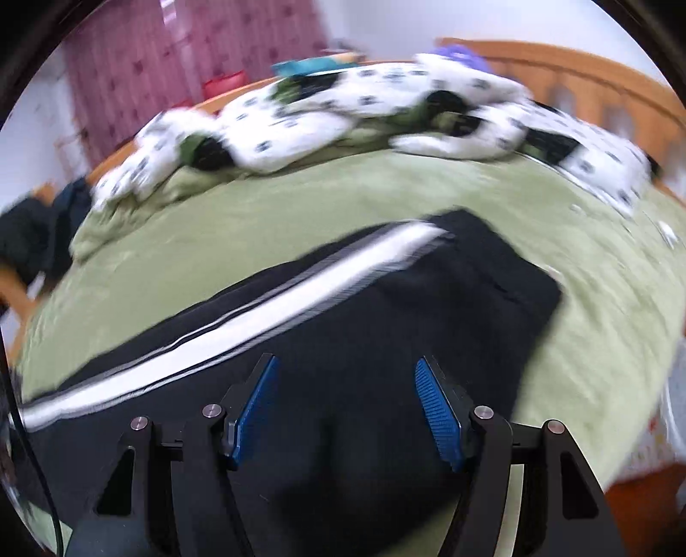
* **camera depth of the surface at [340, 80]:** 49.1cm
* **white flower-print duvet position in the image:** [352, 112]
